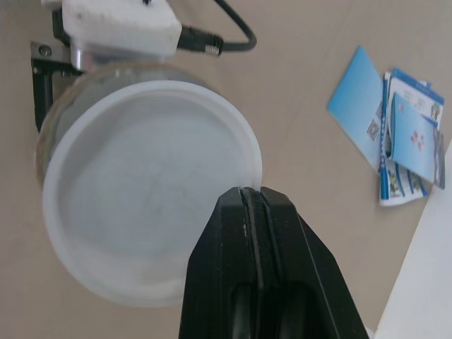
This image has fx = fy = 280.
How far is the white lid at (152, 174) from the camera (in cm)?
8.6
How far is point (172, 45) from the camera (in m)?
0.126
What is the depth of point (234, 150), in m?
0.102
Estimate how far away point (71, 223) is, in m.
0.084
